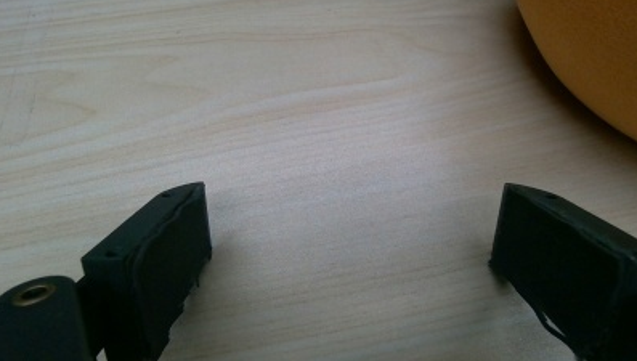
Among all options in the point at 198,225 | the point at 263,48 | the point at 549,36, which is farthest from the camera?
the point at 263,48

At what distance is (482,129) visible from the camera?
0.12 metres

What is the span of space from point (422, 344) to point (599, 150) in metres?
0.09

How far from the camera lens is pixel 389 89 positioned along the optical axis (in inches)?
5.17

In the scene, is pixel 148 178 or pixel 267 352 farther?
pixel 148 178

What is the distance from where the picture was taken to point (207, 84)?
134mm

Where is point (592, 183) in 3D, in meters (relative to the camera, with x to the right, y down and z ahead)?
(0.089, 0.001, 0.111)

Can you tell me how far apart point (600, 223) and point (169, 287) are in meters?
0.09

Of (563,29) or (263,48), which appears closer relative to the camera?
(563,29)

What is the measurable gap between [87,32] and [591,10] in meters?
0.18

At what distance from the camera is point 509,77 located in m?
0.13

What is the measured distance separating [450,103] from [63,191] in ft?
0.45

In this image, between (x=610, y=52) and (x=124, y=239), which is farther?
(x=610, y=52)

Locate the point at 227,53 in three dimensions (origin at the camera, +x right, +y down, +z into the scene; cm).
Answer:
(-3.7, -5.1, 14.2)

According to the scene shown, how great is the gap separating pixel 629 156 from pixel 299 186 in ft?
0.37

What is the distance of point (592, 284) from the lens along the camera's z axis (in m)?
0.06

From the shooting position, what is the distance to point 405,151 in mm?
118

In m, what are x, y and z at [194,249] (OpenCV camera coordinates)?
(-0.029, 0.016, 0.083)

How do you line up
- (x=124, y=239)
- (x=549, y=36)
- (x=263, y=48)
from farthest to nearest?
(x=263, y=48)
(x=549, y=36)
(x=124, y=239)

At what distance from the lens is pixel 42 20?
0.15 m

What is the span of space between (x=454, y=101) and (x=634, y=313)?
0.09m

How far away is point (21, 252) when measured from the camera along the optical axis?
10.3cm

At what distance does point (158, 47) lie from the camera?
5.68 inches
